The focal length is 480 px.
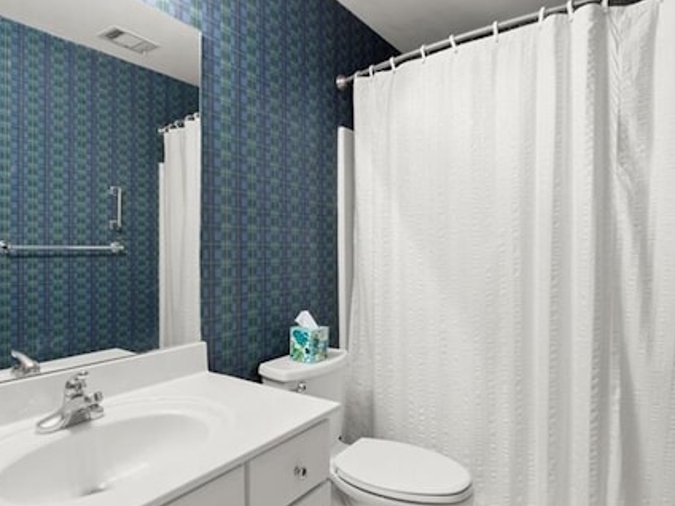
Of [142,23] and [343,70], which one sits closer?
[142,23]

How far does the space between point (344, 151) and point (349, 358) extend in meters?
0.93

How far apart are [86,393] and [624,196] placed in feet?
5.32

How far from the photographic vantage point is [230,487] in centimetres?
86

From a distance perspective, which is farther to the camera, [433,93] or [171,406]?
[433,93]

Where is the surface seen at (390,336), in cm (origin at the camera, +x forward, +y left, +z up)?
(199, -21, -34)

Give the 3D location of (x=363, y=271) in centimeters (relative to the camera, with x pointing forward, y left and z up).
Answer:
(208, -11, -8)

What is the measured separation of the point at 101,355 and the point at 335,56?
5.20ft

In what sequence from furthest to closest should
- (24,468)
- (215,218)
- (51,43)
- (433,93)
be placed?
(433,93) → (215,218) → (51,43) → (24,468)

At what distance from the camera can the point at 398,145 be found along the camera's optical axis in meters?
1.96

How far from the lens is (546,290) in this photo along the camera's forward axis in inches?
63.9

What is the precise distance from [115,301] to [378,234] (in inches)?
43.5

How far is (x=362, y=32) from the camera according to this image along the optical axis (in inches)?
90.6

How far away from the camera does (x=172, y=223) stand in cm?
136

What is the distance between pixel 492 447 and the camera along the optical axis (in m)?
1.75

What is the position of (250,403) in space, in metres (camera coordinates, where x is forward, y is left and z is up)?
(1.15, 0.21, -0.37)

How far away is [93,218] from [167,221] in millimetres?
213

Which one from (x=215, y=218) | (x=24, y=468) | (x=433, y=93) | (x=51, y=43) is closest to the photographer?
(x=24, y=468)

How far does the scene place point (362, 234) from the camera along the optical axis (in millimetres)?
2083

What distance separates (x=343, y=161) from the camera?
7.10ft

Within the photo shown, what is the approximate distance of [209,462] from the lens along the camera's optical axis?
2.72ft

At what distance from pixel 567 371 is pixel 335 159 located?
4.04ft
